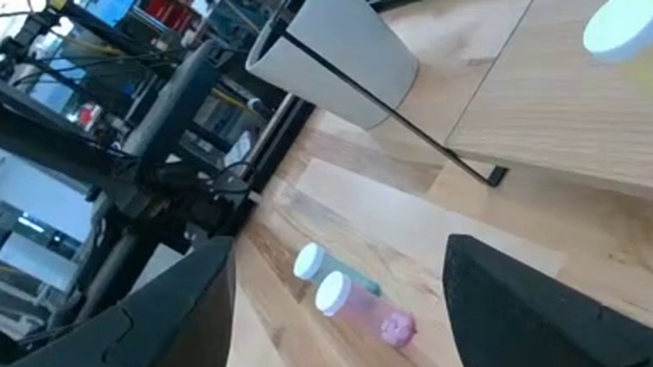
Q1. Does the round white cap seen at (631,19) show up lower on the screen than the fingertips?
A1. no

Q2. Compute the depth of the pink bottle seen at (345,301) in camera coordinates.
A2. approximately 0.333 metres

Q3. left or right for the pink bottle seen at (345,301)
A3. right

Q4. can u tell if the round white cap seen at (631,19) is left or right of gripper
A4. right

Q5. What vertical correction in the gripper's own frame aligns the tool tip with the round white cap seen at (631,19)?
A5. up 0.038 metres

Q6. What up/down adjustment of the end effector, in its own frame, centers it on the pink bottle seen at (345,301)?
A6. down 0.136 metres

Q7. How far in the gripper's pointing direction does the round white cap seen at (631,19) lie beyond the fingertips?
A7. approximately 0.090 metres

